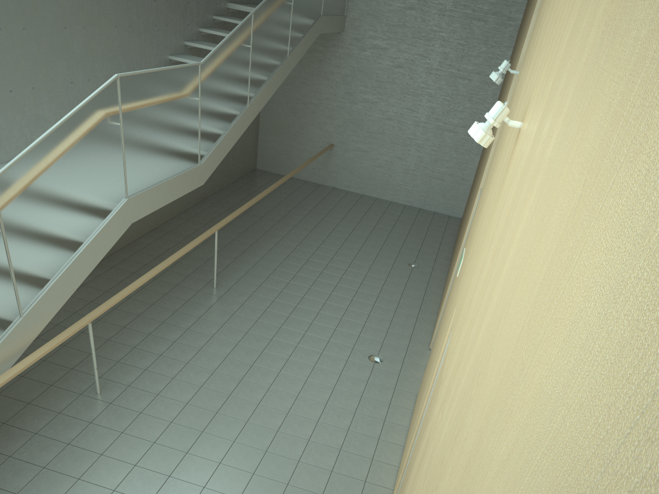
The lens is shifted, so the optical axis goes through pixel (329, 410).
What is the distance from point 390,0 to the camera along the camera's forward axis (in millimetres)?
9906

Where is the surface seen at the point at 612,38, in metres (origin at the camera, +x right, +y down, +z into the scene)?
(0.48, -0.63, 0.93)

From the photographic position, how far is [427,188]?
1155cm

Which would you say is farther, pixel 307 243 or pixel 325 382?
pixel 307 243

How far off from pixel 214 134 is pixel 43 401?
12.1 feet

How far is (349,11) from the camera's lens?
10163 mm

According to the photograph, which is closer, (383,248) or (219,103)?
(219,103)

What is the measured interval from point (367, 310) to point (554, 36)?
5.63 m

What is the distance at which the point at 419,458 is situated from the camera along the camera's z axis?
268 cm

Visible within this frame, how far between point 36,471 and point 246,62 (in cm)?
549

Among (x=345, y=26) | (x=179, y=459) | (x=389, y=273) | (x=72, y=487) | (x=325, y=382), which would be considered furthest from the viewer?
(x=345, y=26)

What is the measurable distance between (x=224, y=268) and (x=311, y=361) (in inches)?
101

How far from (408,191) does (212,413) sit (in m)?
8.34

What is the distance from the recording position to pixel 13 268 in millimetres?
4018

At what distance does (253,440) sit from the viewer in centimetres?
523

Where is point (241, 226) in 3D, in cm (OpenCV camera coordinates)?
(-151, -317, 942)

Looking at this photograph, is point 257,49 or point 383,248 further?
point 383,248

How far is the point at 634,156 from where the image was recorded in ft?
1.99

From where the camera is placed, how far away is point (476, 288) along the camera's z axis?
2.27m

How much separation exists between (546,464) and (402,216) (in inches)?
449

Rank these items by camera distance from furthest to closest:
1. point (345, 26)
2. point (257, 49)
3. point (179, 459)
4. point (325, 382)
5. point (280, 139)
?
point (280, 139), point (345, 26), point (257, 49), point (325, 382), point (179, 459)

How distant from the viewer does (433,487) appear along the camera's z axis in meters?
1.68

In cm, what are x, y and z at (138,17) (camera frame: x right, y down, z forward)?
(-243, -499, 694)
